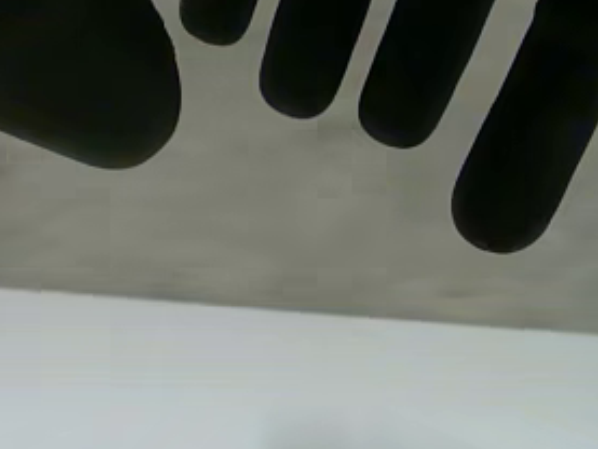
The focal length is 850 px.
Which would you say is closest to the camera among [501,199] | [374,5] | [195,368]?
[501,199]

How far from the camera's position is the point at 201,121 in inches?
19.34

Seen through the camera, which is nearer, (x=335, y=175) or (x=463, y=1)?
(x=463, y=1)

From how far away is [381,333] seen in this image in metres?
0.47

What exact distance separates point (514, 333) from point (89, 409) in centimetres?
27.6

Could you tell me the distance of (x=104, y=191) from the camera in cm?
49.5

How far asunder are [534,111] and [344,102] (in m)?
0.37

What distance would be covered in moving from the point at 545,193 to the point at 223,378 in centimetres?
24.5

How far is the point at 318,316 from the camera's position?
0.50m

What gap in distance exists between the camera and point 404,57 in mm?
151

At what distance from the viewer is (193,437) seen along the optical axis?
286mm

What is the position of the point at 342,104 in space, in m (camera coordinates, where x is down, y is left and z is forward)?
(-0.069, -0.024, 0.492)

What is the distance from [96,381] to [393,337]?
17.9 cm

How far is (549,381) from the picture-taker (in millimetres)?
396

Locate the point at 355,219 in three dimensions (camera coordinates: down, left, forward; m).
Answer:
(-0.003, -0.032, 0.501)

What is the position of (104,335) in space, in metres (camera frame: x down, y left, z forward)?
(0.054, 0.095, 0.408)

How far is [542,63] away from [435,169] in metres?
0.37

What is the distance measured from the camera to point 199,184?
0.50 metres

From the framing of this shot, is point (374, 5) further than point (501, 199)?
Yes

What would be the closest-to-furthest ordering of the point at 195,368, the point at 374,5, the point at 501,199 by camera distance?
the point at 501,199, the point at 195,368, the point at 374,5

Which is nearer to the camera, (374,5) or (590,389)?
(590,389)

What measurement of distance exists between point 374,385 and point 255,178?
173mm

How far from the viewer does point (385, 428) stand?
311 millimetres
